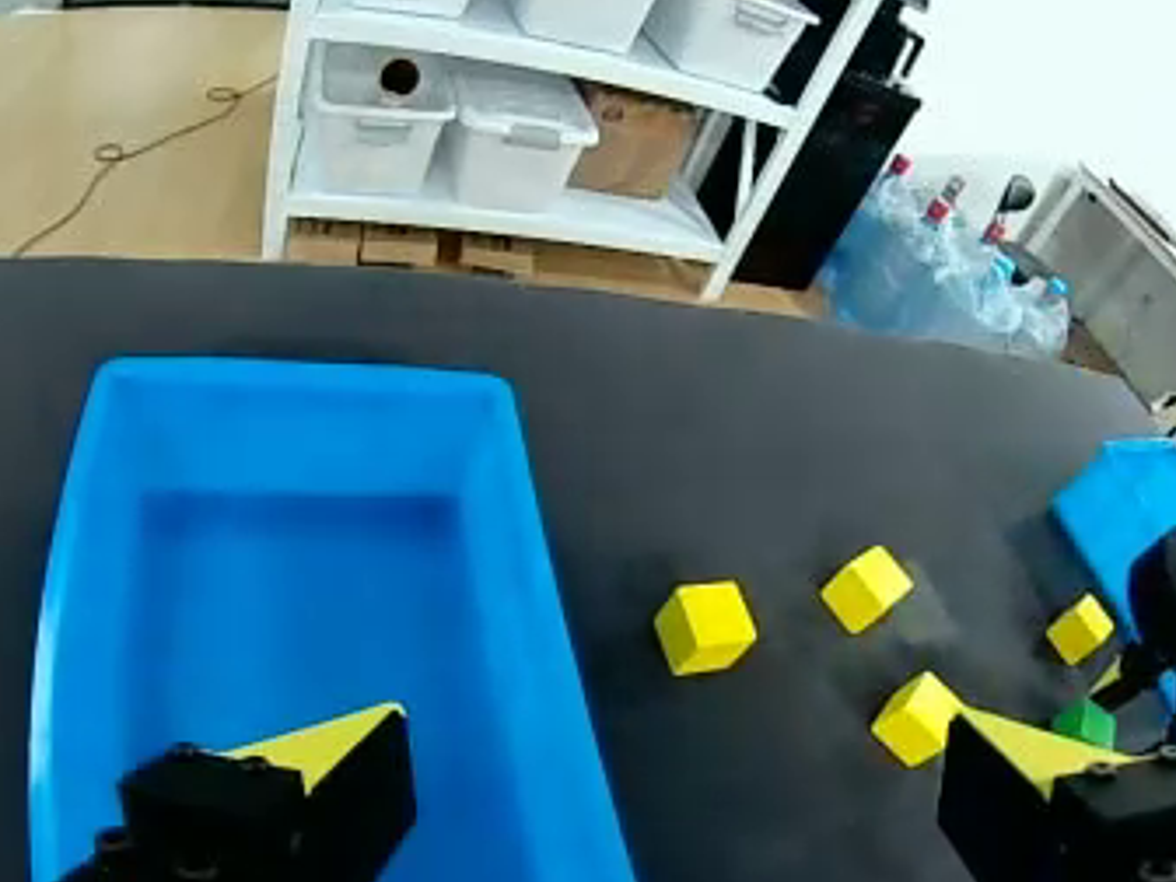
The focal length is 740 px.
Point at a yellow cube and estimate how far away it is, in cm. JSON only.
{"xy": [705, 628], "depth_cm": 30.6}
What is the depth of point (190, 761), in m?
0.067
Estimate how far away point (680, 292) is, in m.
1.902
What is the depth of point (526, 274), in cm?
167.0
